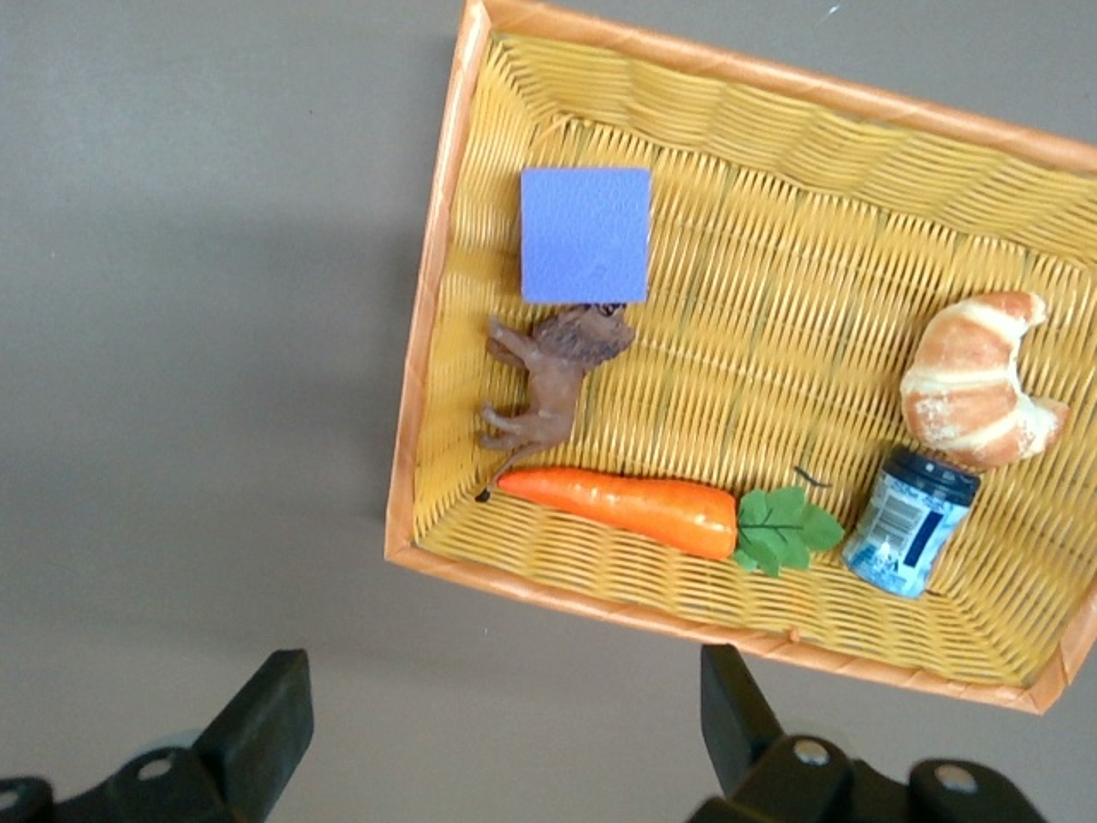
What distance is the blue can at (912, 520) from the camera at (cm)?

36.3 cm

